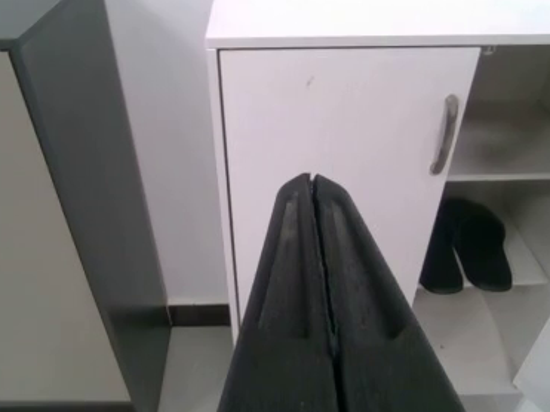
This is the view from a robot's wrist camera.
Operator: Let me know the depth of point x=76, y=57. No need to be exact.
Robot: 55 cm
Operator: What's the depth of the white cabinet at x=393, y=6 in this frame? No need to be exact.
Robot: 49 cm
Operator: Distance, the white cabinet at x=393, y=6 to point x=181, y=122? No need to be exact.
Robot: 39 cm
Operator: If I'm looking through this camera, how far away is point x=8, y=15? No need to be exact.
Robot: 47 cm
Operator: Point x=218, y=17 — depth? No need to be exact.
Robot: 47 cm
